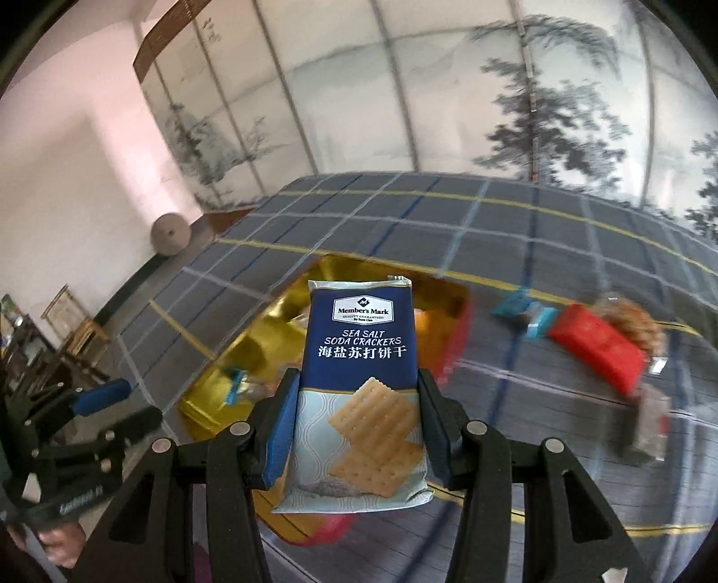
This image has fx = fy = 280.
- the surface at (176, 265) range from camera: 226.5 cm
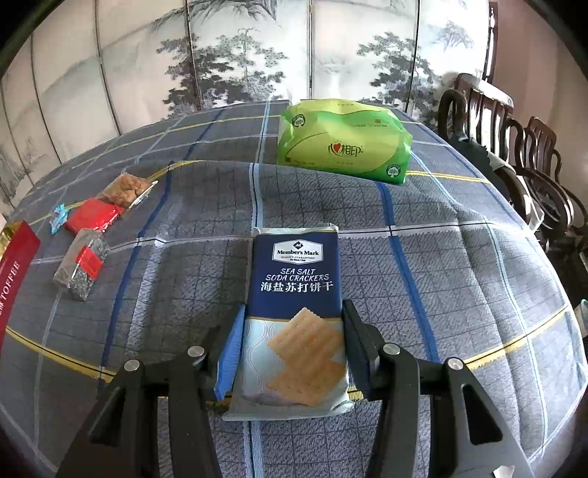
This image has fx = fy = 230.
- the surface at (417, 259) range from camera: 14.8 cm
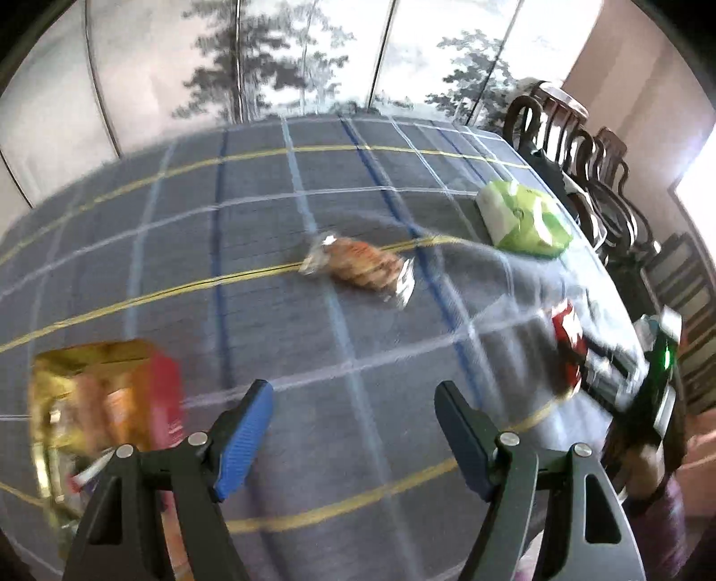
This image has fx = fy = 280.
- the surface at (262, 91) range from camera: 63.9 cm
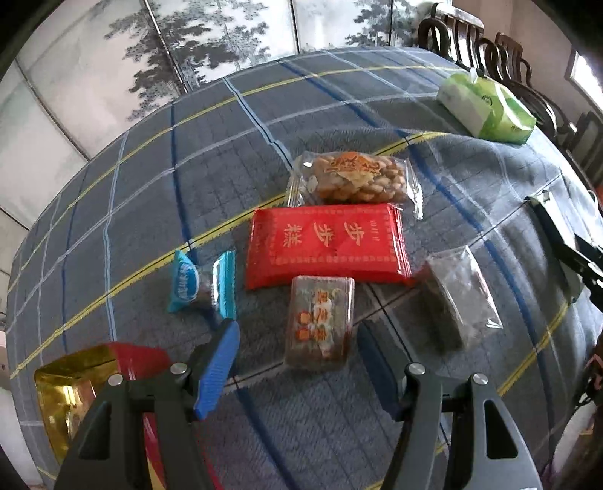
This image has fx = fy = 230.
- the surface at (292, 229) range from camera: 14.7 cm
